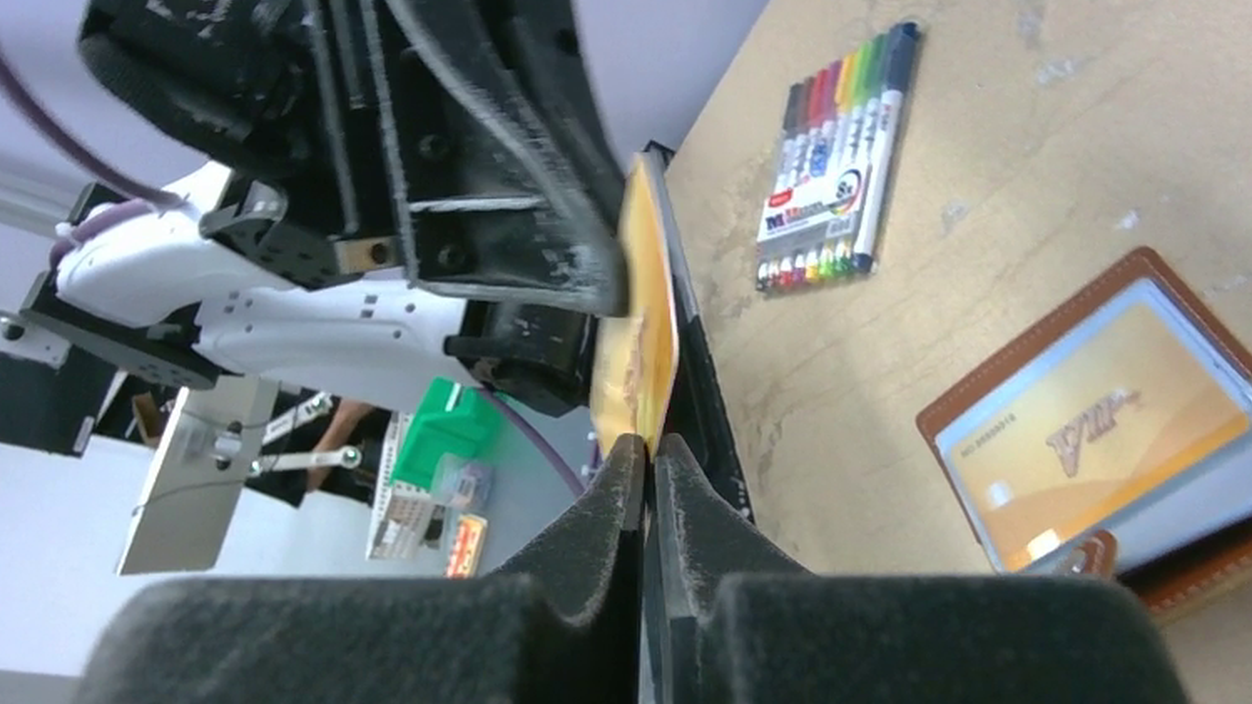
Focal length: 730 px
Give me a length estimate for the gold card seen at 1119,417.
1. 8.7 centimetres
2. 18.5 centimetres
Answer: 1
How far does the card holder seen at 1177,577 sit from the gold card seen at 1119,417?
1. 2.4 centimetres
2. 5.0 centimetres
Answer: 2
